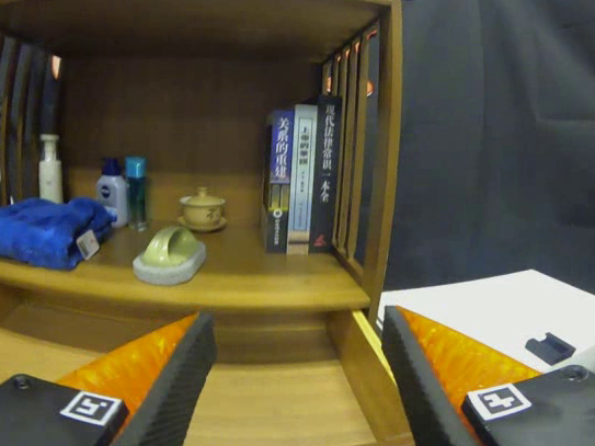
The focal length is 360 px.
the countertop at (248, 281) observed depth	452 millimetres
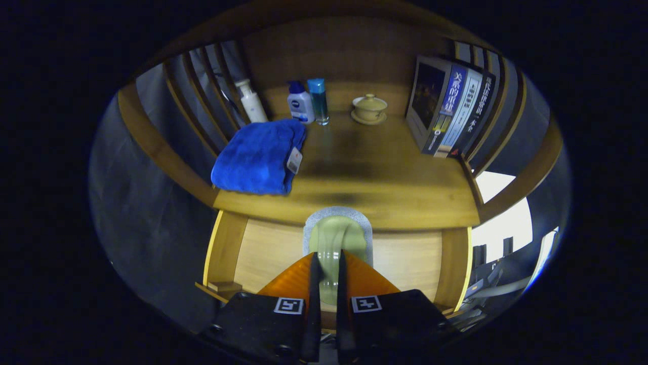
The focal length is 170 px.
the open drawer at (405, 261) observed depth	316 millimetres
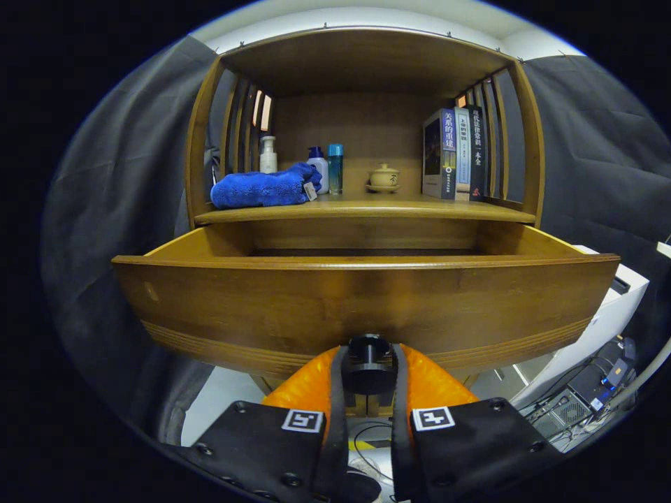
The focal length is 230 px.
the drawer at (365, 300) observed depth	153 millimetres
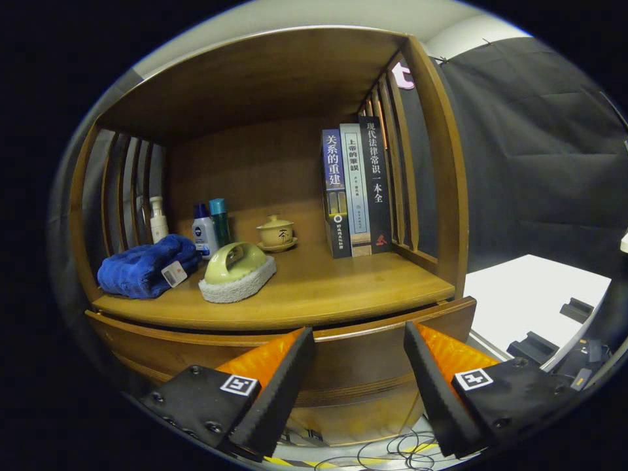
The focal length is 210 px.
the blue-capped bottle at (203, 230) observed depth	451 millimetres
